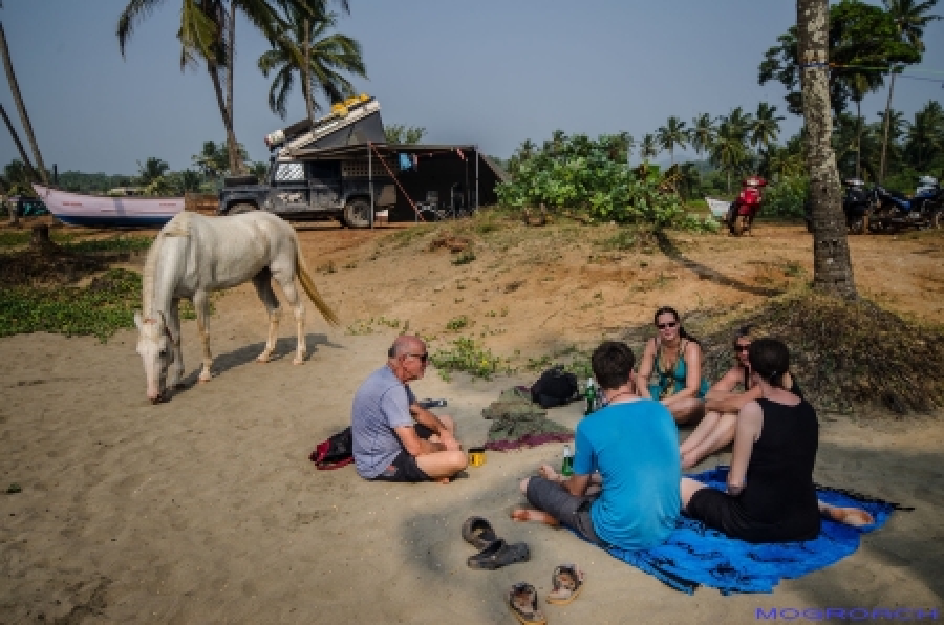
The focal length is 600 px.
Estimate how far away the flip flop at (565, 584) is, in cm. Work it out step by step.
Edge pixels: (565, 564), (565, 605)
Real size ≈ 21.2 cm
Size in the image = 605 − 564 = 41 px
Distance from the camera = focal length × real size / size in the image = 600 × 21.2 / 41 = 310.2 cm
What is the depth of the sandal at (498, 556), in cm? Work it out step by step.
Edge pixels: (466, 562), (528, 546)
Real size ≈ 36.2 cm
Size in the image = √((528 − 466)² + (562 − 546)²) = 64 px
Distance from the camera = focal length × real size / size in the image = 600 × 36.2 / 64 = 339.4 cm
